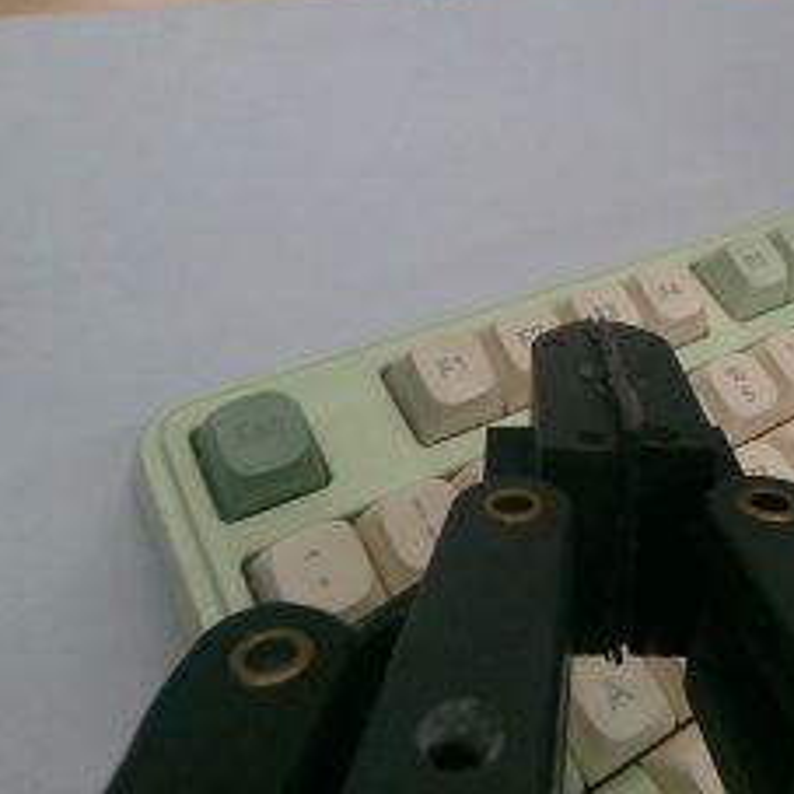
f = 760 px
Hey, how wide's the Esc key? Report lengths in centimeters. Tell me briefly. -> Probably around 1.9cm.
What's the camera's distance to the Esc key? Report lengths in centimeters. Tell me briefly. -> It's roughly 12.8cm from the lens.
